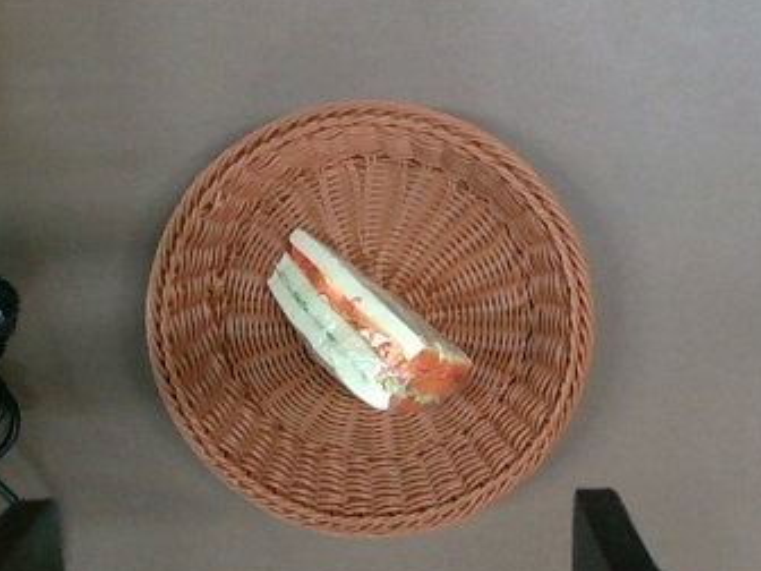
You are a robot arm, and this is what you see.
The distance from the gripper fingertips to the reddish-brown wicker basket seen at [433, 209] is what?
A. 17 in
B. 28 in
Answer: A.
